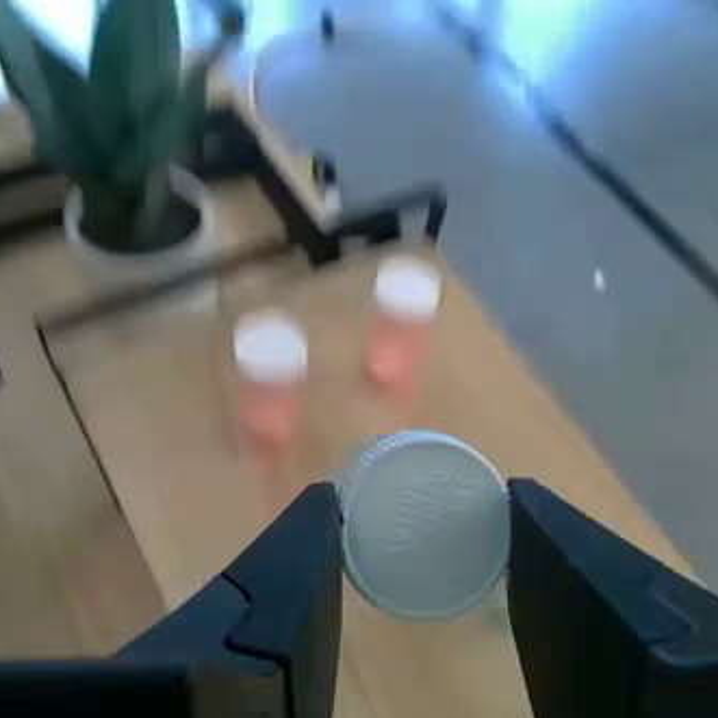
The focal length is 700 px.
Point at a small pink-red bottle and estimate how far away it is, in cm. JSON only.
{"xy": [408, 278], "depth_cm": 28.2}
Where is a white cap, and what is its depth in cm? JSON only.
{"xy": [267, 337], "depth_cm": 26.2}
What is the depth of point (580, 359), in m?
1.635
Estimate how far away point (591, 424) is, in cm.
154.0
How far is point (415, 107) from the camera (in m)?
2.065
